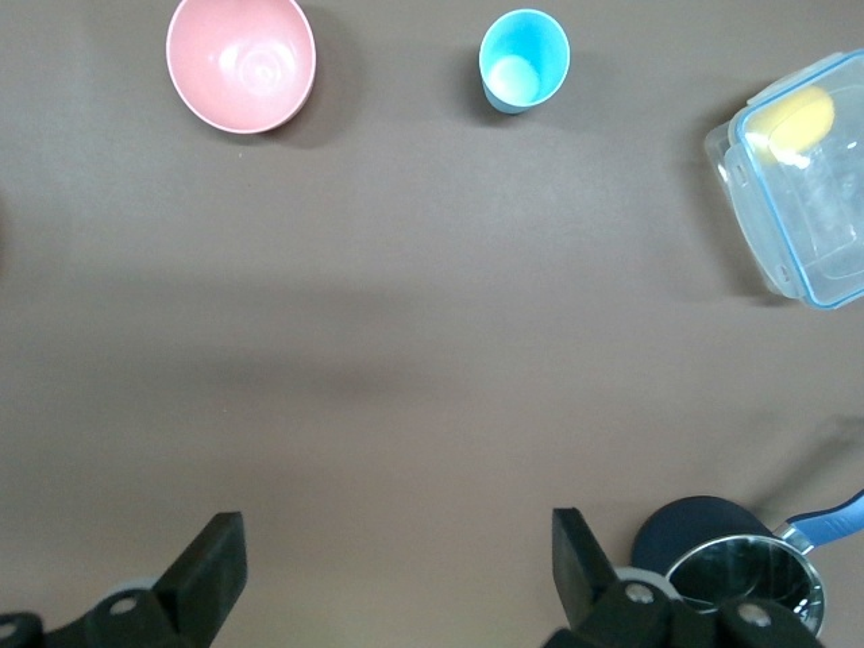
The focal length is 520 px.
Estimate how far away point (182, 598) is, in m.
0.113
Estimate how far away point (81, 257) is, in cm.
55.6
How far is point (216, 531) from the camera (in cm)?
13.4
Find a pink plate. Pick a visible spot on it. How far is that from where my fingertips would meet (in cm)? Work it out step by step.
Where the fingertips would meet: at (400, 516), depth ~ 16.4 cm
Pink plate: at (240, 54), depth ~ 50.6 cm
Forward = object depth - fingertip depth = 50.6 - 16.4 = 34.2 cm
Right of the fingertips ~ -17.9 cm
Down from the fingertips ~ -32.5 cm
Straight-line distance = sqrt(forward**2 + right**2 + down**2) = sqrt(34.2**2 + (-17.9)**2 + (-32.5)**2) = 50.5 cm
